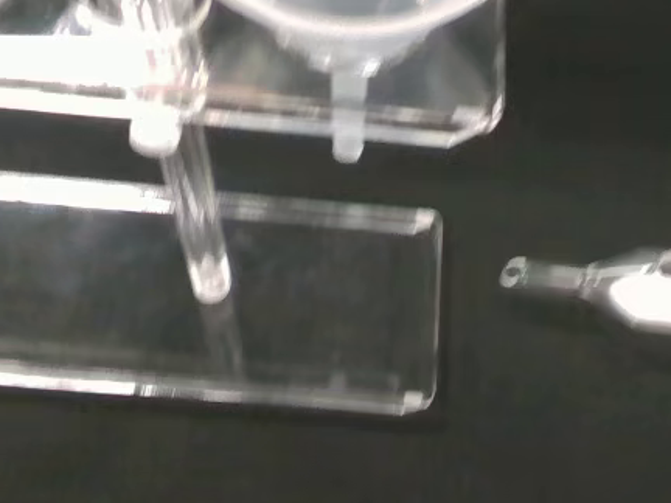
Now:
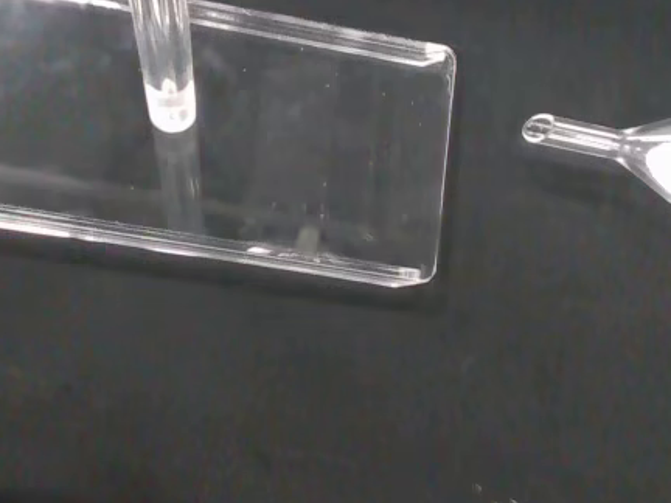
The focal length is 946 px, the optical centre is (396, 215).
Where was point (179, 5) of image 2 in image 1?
[210, 205]
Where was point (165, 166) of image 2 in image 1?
[208, 328]
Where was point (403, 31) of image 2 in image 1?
[396, 204]
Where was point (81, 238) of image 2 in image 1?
[142, 393]
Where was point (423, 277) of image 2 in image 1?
[423, 403]
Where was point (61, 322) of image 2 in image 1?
[128, 464]
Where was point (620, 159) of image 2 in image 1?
[585, 293]
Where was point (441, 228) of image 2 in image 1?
[439, 362]
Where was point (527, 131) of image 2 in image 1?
[503, 277]
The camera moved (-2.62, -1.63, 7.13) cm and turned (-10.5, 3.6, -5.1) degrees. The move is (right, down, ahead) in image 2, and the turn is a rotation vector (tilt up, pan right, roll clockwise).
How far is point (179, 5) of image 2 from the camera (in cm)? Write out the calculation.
In image 1: (210, 205)
Lens distortion: small
Corrected for the turn = (210, 205) rotated by (10.5, -3.6, 5.1) degrees = (152, 8)
Disparity in x = 152 - 179 = -27 px
Pixels from centre = 152 - 396 = -244 px
Depth = (focal length * move right - pixels from centre * move ahead) / disparity = (946 * (-2.62) - (-244) * 7.13) / (-27) = (-2478.52 - (-1739.72)) / (-27) = -738.8 / (-27) = 27.4 cm
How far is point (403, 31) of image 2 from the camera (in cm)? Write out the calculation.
In image 1: (396, 204)
Lens distortion: small
Corrected for the turn = (396, 204) rotated by (10.5, -3.6, 5.1) degrees = (345, 26)
Disparity in x = 345 - 403 = -58 px
Pixels from centre = 345 - 396 = -51 px
Depth = (focal length * move right - pixels from centre * move ahead) / disparity = (946 * (-2.62) - (-51) * 7.13) / (-58) = (-2478.52 - (-363.63)) / (-58) = -2114.89 / (-58) = 36.5 cm
